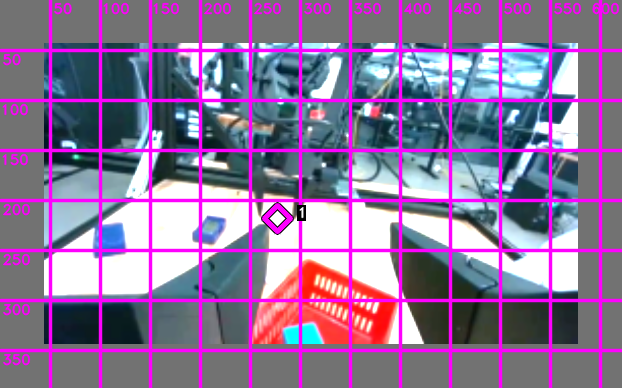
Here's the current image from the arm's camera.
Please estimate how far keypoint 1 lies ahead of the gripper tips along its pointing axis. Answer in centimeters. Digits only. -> 33.9
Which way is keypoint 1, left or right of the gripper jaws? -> left
